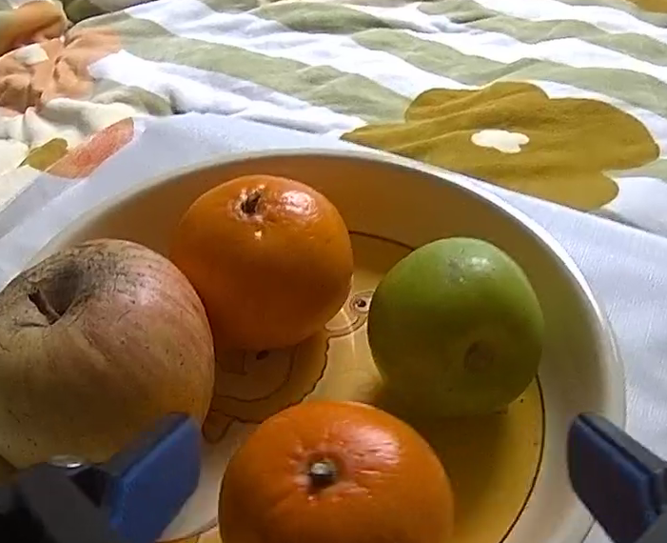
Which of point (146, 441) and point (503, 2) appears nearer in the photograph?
point (146, 441)

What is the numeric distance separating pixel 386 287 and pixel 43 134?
0.618 m

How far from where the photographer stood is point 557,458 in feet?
0.635

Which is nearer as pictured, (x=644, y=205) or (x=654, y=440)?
(x=654, y=440)

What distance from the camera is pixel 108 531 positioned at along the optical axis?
0.077 metres

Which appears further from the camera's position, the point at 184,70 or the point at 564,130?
the point at 184,70

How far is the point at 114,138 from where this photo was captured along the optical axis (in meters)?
0.350

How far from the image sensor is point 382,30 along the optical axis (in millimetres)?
846

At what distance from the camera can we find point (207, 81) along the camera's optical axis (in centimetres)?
77.0

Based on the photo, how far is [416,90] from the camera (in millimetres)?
744

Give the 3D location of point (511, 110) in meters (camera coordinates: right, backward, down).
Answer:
(0.177, -0.682, -0.161)

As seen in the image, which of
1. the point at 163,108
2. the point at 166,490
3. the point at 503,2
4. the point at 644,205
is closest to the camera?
the point at 166,490

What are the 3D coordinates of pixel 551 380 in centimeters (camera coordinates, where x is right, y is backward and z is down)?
(6.8, -21.5, 3.5)

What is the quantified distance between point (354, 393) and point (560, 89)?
587mm

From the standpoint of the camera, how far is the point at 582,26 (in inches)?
32.71

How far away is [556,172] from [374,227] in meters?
0.379

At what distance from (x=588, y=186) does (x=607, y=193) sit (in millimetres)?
20

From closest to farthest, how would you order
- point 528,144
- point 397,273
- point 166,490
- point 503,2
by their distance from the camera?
point 166,490
point 397,273
point 528,144
point 503,2

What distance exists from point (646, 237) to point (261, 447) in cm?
20.8

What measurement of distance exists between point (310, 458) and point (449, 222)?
0.412ft

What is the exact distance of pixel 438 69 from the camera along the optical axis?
78.0 cm

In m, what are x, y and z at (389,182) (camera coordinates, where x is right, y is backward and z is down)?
(0.021, -0.268, -0.034)

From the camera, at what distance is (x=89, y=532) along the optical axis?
0.076 m
